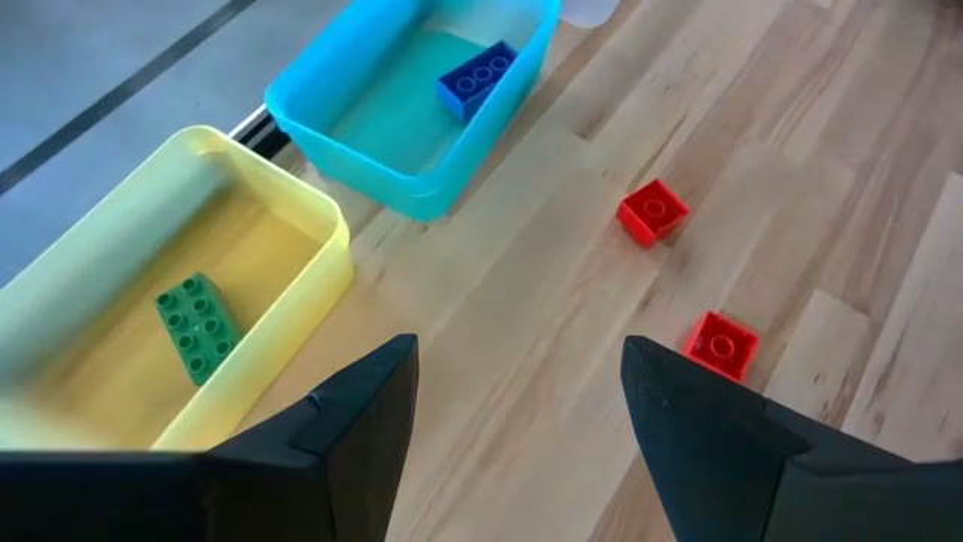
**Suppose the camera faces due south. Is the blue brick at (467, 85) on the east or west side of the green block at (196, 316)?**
west

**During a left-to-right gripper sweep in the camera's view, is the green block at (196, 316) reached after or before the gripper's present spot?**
before

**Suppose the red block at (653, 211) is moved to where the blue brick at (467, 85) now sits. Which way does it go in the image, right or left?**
left

